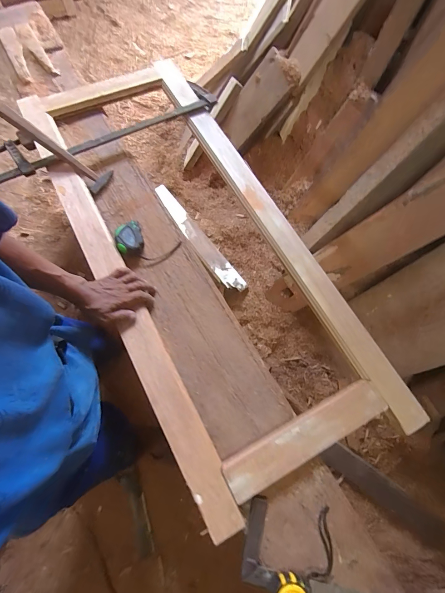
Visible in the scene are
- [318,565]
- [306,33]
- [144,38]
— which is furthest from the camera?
[144,38]

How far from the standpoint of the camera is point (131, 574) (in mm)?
1086

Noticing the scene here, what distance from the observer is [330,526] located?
57.7cm

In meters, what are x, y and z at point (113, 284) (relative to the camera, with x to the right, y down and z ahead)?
(-0.231, -0.026, 0.661)

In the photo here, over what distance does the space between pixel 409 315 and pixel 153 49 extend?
6.129 feet

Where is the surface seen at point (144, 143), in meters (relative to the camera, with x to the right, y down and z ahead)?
(-0.397, -0.780, 1.593)

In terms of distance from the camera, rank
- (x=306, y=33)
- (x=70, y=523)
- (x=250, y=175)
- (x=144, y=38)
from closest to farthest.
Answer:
(x=250, y=175)
(x=306, y=33)
(x=70, y=523)
(x=144, y=38)

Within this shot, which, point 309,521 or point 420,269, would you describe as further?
point 420,269

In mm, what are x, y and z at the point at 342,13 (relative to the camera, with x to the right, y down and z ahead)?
(357, -841, 927)

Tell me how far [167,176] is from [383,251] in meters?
1.039

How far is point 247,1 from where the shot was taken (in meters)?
1.729

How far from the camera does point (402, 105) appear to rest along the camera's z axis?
84.5 cm

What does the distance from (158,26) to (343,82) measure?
131.4 centimetres

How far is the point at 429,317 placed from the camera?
0.844m

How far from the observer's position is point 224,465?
58.2 centimetres

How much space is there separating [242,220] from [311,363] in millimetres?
629

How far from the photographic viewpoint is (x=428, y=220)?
78.1 centimetres

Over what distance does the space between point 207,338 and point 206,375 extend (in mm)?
80

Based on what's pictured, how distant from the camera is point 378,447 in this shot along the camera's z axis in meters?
1.017

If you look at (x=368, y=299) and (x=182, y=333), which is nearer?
(x=182, y=333)

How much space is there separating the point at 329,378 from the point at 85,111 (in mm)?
1130

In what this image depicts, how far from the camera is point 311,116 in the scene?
1.137 metres

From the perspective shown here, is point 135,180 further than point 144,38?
No
